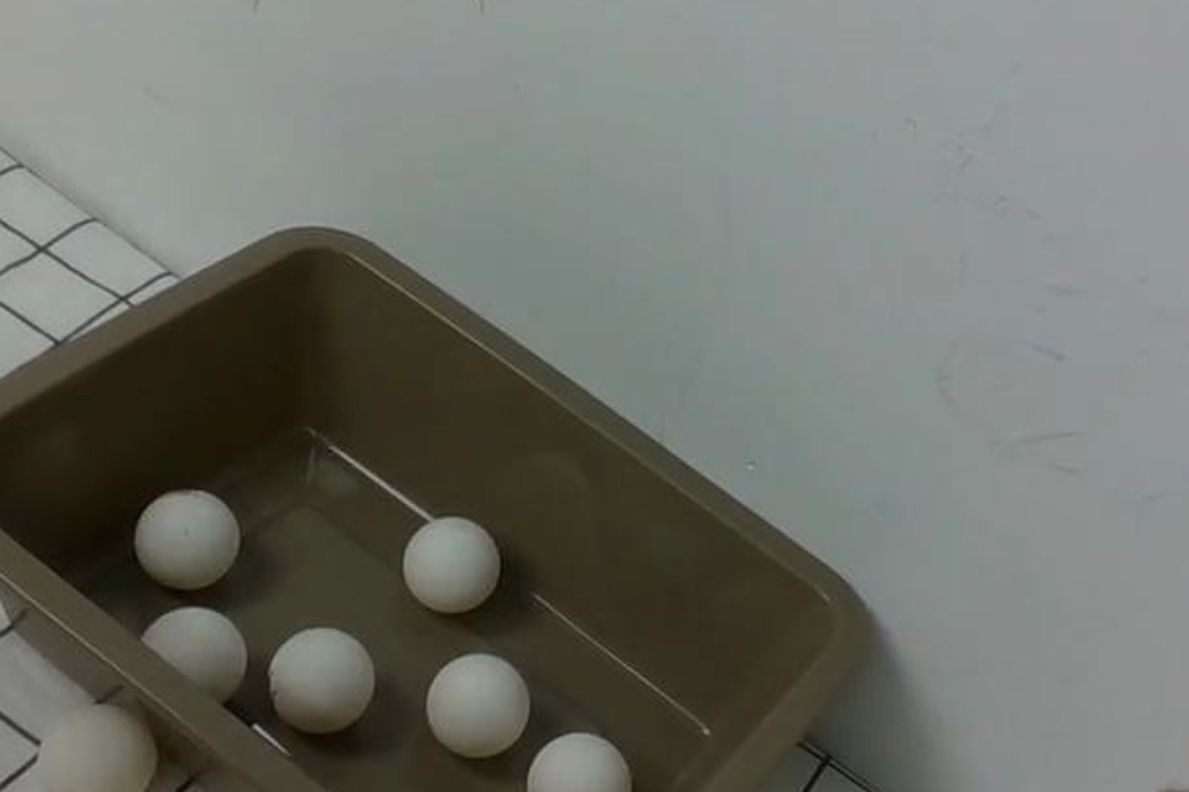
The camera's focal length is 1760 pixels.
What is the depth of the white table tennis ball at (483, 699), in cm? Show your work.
True size ≈ 4.0 cm
Opposite edges: (440, 742), (515, 668)
Size in the image = √((515 - 440)² + (742 - 668)²) = 105 px
Distance = focal length × true size / size in the image = 1760 × 4.0 / 105 = 67.0 cm
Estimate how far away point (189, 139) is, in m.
0.79
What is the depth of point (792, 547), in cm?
69.5
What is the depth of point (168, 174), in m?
0.81
